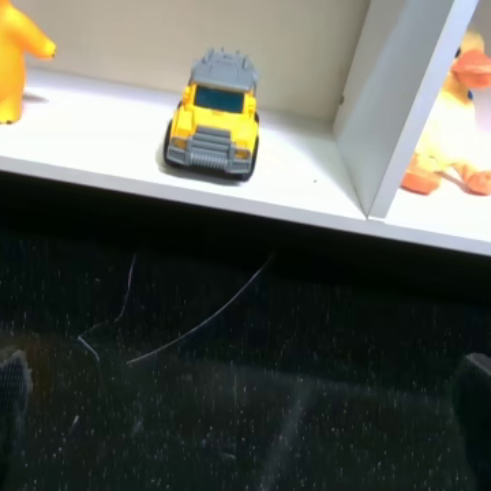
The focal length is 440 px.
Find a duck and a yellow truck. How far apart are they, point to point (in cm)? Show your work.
Duck: at (449, 137), depth ≈ 33.9 cm
Yellow truck: at (213, 134), depth ≈ 28.2 cm
Difference in the image plane ≈ 18.2 cm
Depth difference = 33.9 - 28.2 = 5.7 cm
Straight-line distance = √(difference in the image plane² + depth difference²) = √(18.2² + 5.7²) = 19.1 cm
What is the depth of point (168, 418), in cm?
25.6
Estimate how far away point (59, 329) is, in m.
0.299
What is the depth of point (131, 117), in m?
0.378
